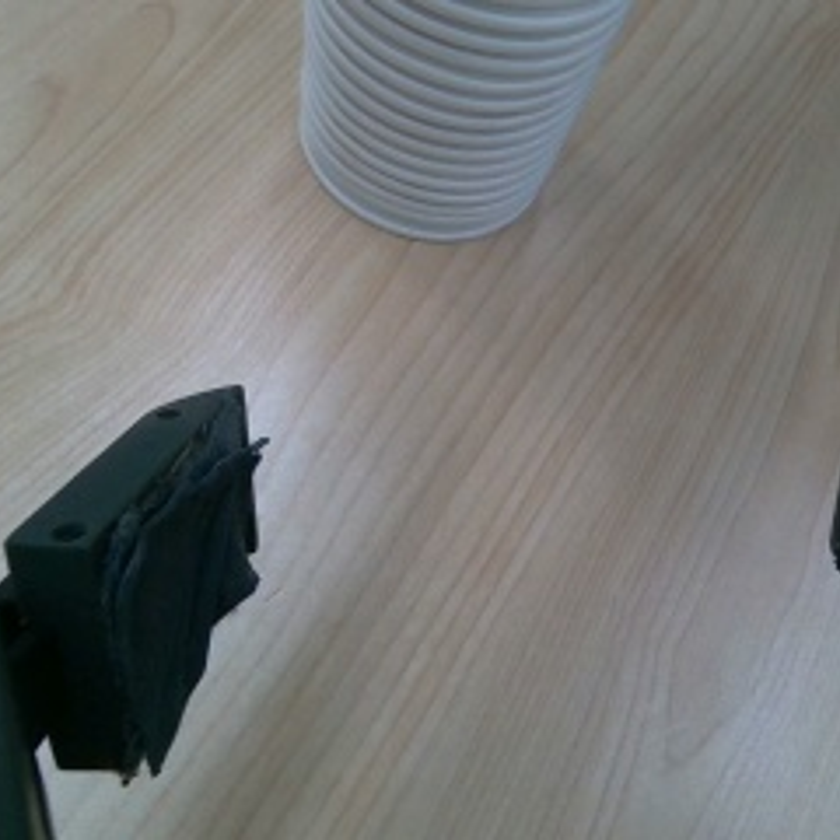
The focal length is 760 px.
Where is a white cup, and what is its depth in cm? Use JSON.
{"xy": [446, 82], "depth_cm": 15.8}
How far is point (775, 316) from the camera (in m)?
0.225
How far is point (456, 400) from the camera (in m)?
0.191
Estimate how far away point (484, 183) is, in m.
0.190
